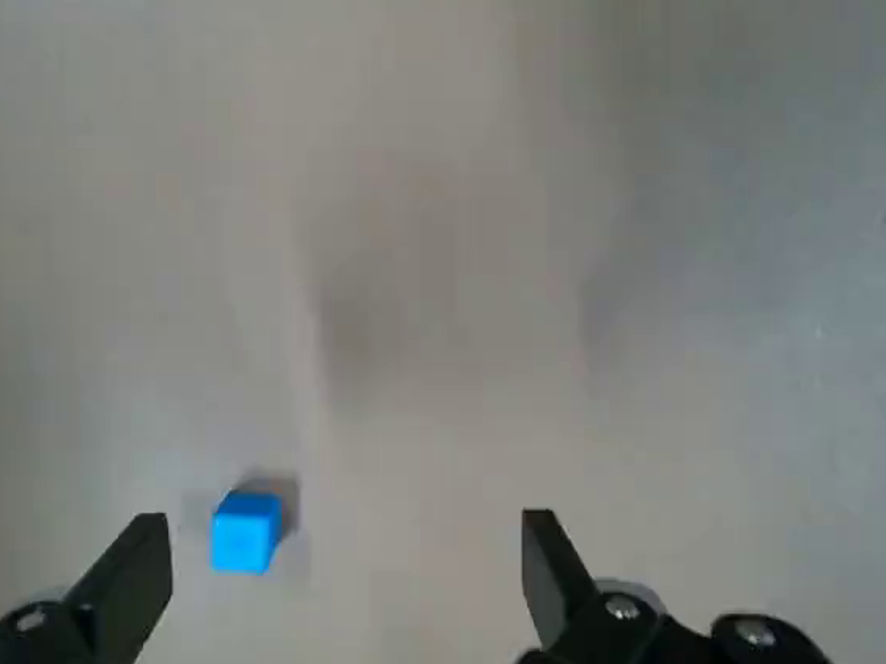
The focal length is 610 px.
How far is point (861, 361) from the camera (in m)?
0.223
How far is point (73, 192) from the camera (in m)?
0.214
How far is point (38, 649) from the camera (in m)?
0.089
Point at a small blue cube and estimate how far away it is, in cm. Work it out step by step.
Position in the image: (247, 518)
Opposite edges: (243, 571), (249, 493)
Size in pixels = √((249 - 243)² + (571 - 493)²) = 78 px
True size ≈ 2.6 cm
Depth = focal length × true size / size in pixels = 610 × 2.6 / 78 = 20.3 cm
